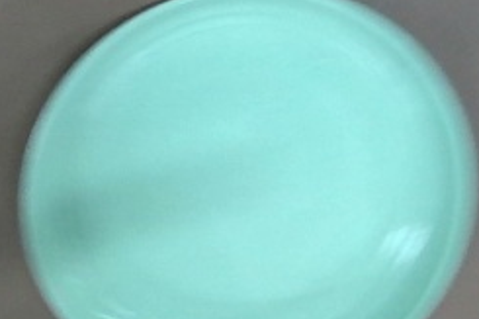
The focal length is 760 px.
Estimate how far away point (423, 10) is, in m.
0.34
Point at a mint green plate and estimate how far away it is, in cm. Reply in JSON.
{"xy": [249, 177], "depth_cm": 35.3}
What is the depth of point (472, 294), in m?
0.38
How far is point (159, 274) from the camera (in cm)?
36.2
